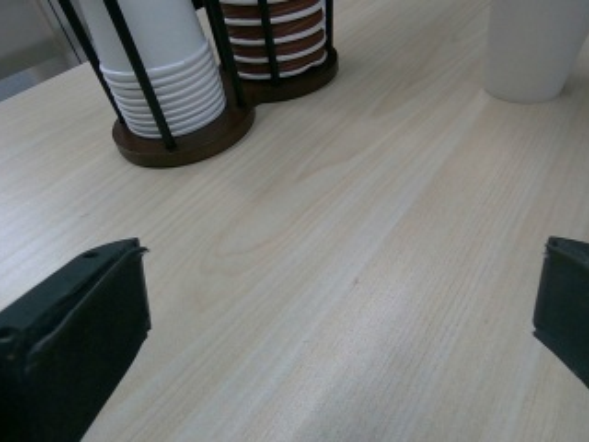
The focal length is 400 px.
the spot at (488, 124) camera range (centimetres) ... 26.5
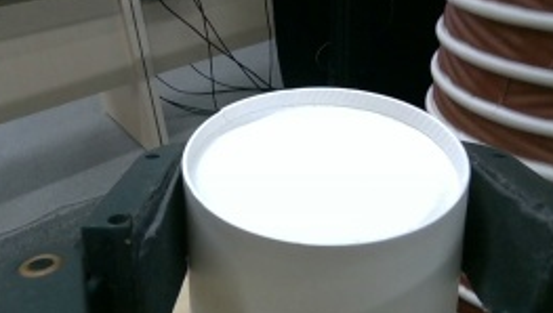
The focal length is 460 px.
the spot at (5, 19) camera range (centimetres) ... 117.7
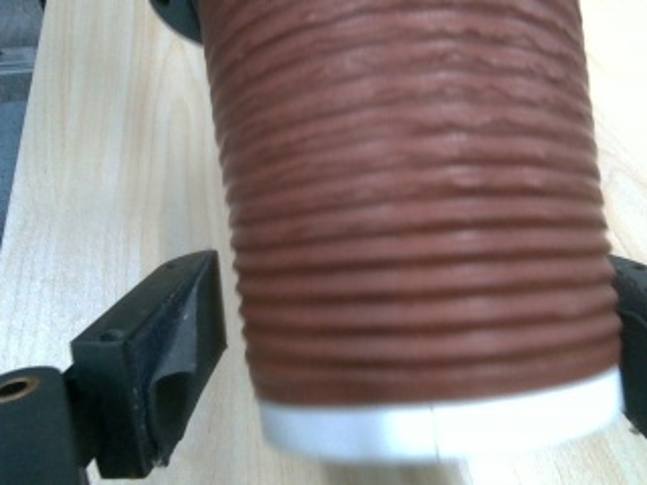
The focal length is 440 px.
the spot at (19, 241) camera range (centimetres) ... 17.1
